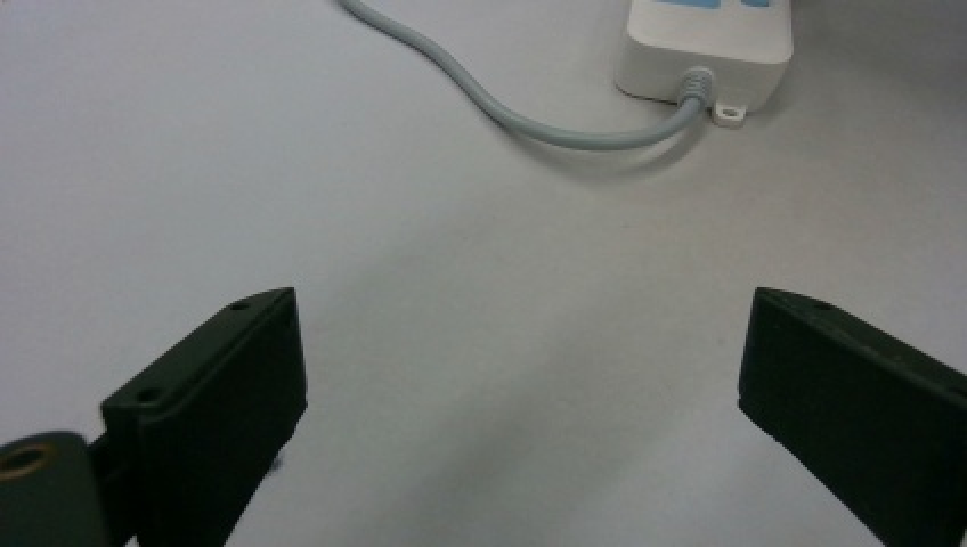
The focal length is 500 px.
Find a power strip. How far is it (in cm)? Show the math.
Location: (726, 37)
Endpoints: (619, 63), (785, 63)
Size in the image = 785 − 619 = 166 px
Physical size ≈ 6.8 cm
Distance from the camera = focal length × physical size / size in the image = 500 × 6.8 / 166 = 20.5 cm
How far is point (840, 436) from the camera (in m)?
0.075
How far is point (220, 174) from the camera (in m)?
0.220
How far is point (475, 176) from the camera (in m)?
0.215
